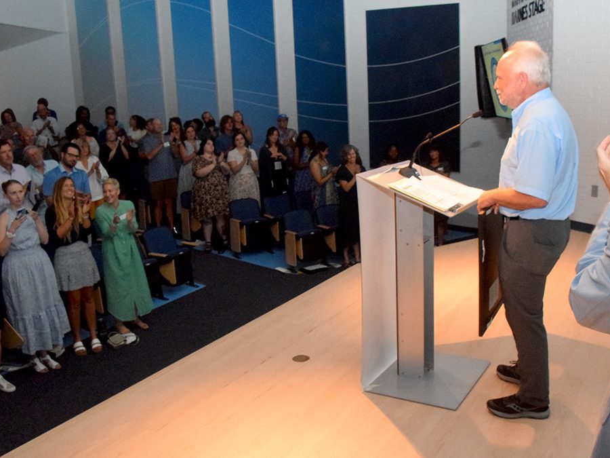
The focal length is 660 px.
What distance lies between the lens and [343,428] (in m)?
2.89

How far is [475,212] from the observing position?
901 centimetres

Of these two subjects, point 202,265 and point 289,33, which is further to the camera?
point 289,33

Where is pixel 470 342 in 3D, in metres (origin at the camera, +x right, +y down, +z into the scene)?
(0.94, 0.64, 3.71)

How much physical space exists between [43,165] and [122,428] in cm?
442

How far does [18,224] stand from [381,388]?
2809mm

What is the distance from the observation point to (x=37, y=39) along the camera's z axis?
10.9 m

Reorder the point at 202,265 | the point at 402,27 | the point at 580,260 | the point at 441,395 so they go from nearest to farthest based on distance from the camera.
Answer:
the point at 580,260
the point at 441,395
the point at 202,265
the point at 402,27

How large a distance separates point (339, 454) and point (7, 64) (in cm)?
1001

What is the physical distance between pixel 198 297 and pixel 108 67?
5984 millimetres

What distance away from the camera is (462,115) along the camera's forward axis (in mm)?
8987

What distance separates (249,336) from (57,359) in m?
1.78

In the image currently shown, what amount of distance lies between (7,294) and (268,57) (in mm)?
6291

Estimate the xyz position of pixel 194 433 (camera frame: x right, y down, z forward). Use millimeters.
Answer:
(-486, 906, 2957)

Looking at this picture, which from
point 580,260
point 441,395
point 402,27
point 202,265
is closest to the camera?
point 580,260

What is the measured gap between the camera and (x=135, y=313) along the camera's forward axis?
5.36 meters

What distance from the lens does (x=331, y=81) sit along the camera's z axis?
9806 millimetres

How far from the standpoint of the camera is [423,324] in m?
3.14

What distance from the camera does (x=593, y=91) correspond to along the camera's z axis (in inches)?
249

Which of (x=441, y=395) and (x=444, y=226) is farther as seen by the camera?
(x=444, y=226)

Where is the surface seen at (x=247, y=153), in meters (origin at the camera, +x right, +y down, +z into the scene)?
(-0.69, -0.92, 8.09)

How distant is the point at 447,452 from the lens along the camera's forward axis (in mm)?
2646

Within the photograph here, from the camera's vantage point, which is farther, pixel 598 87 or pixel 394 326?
pixel 598 87
